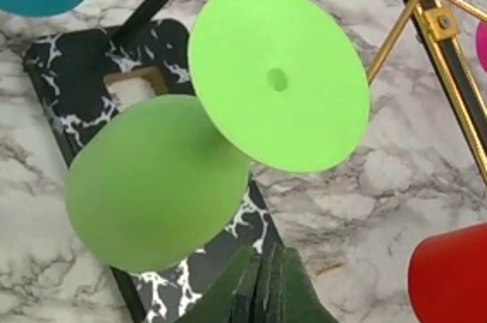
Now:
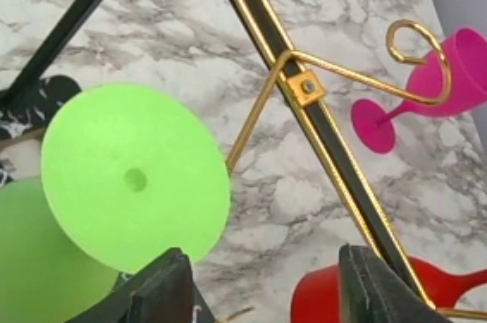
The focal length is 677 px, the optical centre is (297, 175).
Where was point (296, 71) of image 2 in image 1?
[433, 5]
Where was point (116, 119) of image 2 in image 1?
[264, 17]
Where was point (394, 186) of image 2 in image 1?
hidden
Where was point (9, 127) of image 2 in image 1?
[120, 62]
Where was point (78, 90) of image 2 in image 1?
[187, 35]
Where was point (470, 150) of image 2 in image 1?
out of view
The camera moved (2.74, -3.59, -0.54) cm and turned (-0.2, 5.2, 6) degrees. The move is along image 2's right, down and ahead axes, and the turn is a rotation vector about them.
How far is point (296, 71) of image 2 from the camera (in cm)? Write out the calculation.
Same point in image 1: (433, 5)
Lens distortion: small
Without the rotation = (433, 5) rotated by (0.2, -5.2, -6) degrees = (352, -5)
Disparity in y = -5 - 71 = -76 px
Pixels from centre = -5 - 175 = -180 px
Depth = (focal length * move down - pixels from centre * move ahead) / disparity = (677 * (-3.59) - (-180) * (-0.54)) / (-76) = (-2430.43 - 97.2) / (-76) = -2527.63 / (-76) = 33.3 cm
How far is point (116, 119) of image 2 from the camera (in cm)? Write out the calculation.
Same point in image 1: (264, 17)
Lens distortion: small
Without the rotation = (264, 17) rotated by (0.2, -5.2, -6) degrees = (185, 21)
Disparity in y = 21 - 119 = -98 px
Pixels from centre = 21 - 175 = -154 px
Depth = (focal length * move down - pixels from centre * move ahead) / disparity = (677 * (-3.59) - (-154) * (-0.54)) / (-98) = (-2430.43 - 83.16) / (-98) = -2513.59 / (-98) = 25.6 cm
